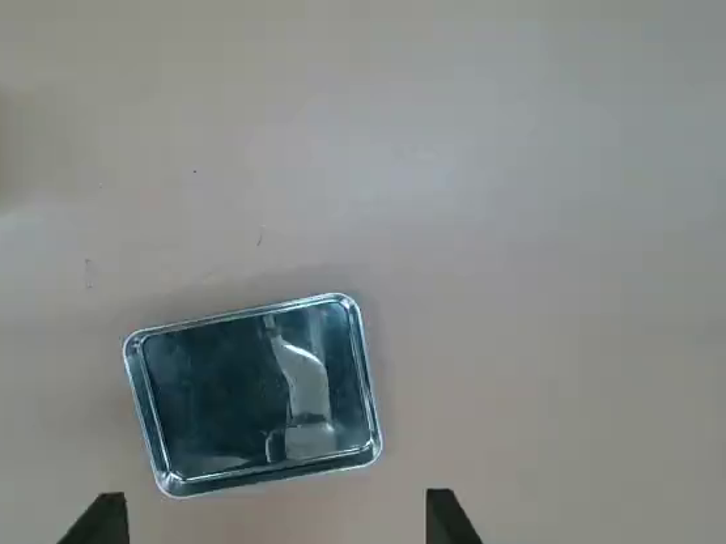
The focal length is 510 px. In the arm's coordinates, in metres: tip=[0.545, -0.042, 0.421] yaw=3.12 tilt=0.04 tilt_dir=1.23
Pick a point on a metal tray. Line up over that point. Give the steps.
Metal tray: pixel (253, 395)
Going straight down, the gripper lands at: (306, 309)
Error right in the image ≈ -0.063 m
Error up in the image ≈ -0.099 m
Image right, in the arm's axes = (cos(yaw), sin(yaw)) = (cos(3.12), sin(3.12)) = (-1.000, 0.022)
Image up, in the arm's axes = (-sin(yaw), cos(yaw)) = (-0.022, -1.000)
Move = error right × image right + error up × image up = -0.063 × (-1.000, 0.022) + (-0.099) × (-0.022, -1.000) = (0.065, 0.098) m
Goal = tip + move = (0.545, -0.042) + (0.065, 0.098) = (0.610, 0.056) m
Length of the move = √(0.065² + 0.098²) = 0.118 m
Lined up to begin with (within 0.02 m)? 0.118 ≥ 0.02, so no
